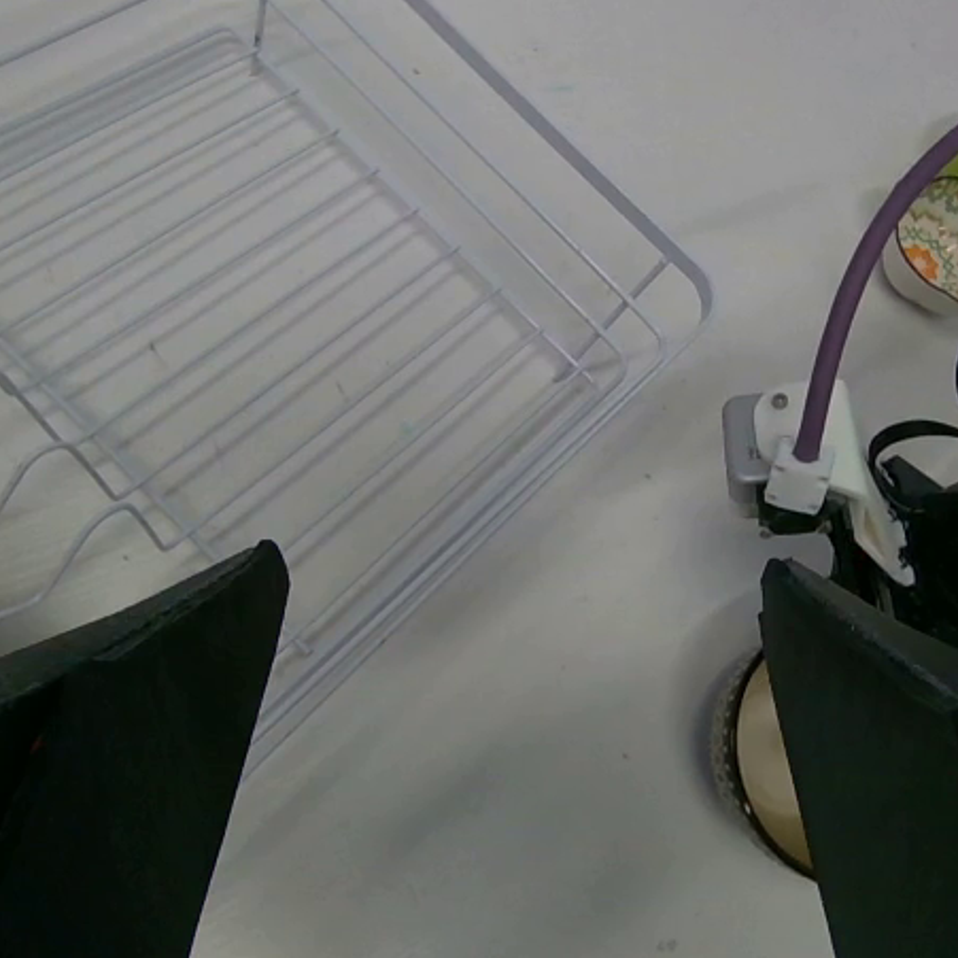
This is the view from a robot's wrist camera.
[INFO] the dish rack seen at (302, 343) left or right of hand: Left.
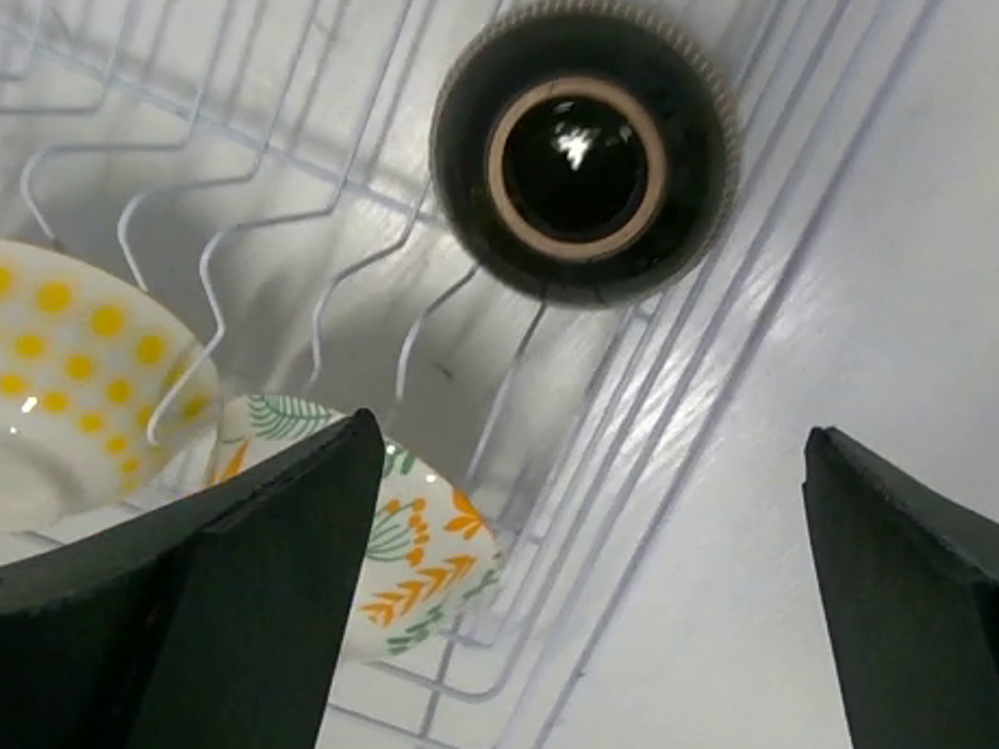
[INFO] the rack seen at (194, 74) left or right of hand: Left.
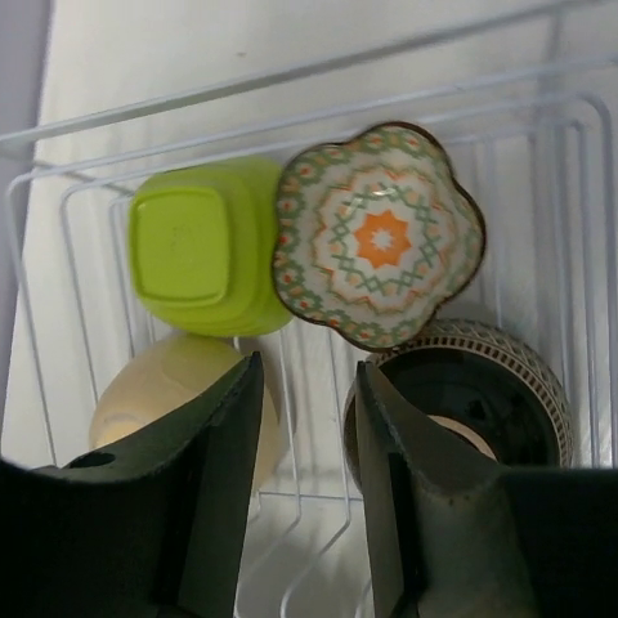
[INFO] the lime-green bowl seen at (200, 245) left or right of hand: Left.
